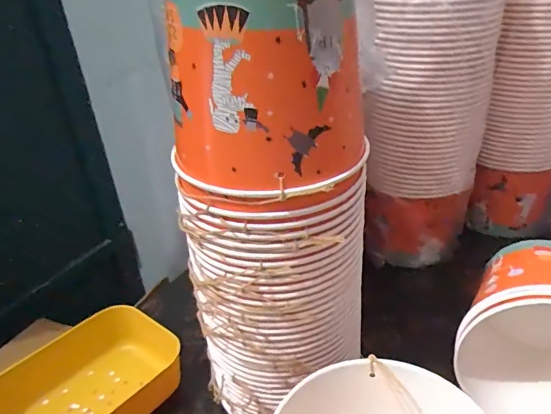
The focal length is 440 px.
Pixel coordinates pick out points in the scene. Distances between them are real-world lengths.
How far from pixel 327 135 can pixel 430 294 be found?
453 mm

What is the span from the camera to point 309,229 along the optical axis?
33.1 cm

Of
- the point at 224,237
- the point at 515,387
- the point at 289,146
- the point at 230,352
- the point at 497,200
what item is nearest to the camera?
the point at 289,146

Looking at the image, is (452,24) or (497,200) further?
(497,200)

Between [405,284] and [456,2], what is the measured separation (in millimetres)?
403

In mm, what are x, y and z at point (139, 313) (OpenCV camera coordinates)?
(-177, 138, 581)

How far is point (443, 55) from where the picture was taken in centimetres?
52.4

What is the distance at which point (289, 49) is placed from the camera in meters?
0.275

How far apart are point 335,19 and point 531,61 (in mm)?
438

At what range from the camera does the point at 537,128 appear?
0.636m

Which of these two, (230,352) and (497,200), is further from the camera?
(497,200)

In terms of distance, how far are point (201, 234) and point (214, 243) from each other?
0.013m

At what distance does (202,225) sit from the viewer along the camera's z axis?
0.354 metres

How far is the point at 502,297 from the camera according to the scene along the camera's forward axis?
0.409 metres

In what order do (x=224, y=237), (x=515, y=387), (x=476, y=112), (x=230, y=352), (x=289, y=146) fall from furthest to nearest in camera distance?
(x=476, y=112), (x=515, y=387), (x=230, y=352), (x=224, y=237), (x=289, y=146)

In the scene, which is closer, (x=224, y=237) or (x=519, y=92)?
(x=224, y=237)

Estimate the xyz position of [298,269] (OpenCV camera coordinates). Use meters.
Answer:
(0.018, 0.050, 0.347)

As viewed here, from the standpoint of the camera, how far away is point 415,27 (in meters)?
0.504

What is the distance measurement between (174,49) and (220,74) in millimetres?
44

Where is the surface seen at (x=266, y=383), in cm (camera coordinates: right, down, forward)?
(-0.8, 16.9, 42.0)

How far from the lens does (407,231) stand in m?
0.668

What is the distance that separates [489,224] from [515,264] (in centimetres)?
30.6

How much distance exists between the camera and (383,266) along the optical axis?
0.696 meters
